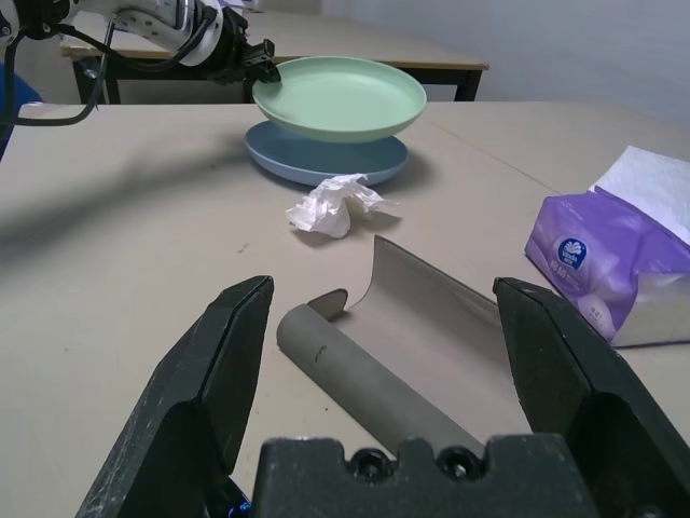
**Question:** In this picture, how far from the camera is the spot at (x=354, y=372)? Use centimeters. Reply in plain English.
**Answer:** The depth of the spot at (x=354, y=372) is 22.0 centimeters.

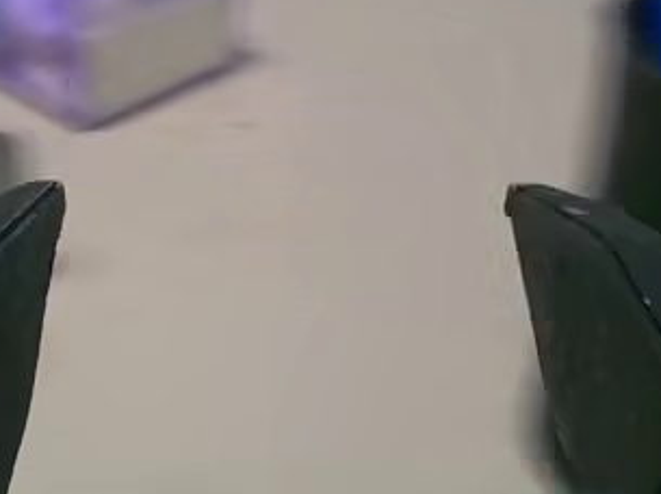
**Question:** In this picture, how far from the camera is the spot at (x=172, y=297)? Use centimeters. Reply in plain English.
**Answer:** The depth of the spot at (x=172, y=297) is 26.4 centimeters.

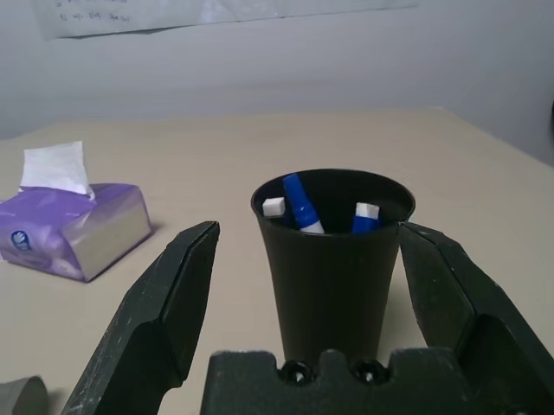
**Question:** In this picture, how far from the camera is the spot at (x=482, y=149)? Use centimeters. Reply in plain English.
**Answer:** The depth of the spot at (x=482, y=149) is 62.1 centimeters.

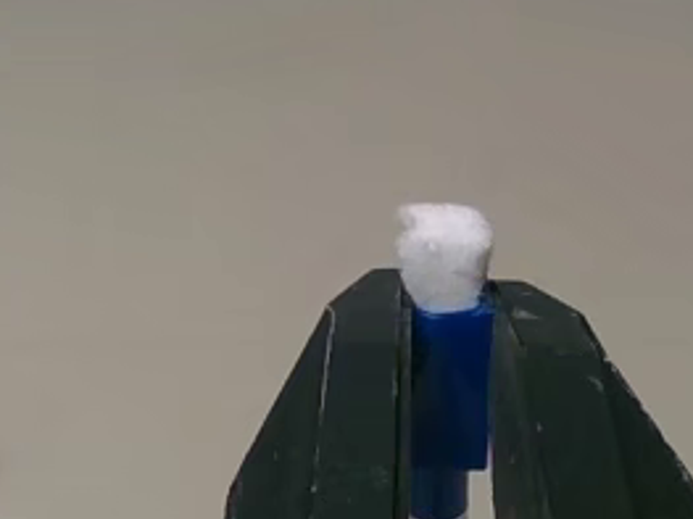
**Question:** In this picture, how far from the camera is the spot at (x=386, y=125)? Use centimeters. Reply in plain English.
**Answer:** The depth of the spot at (x=386, y=125) is 65.4 centimeters.

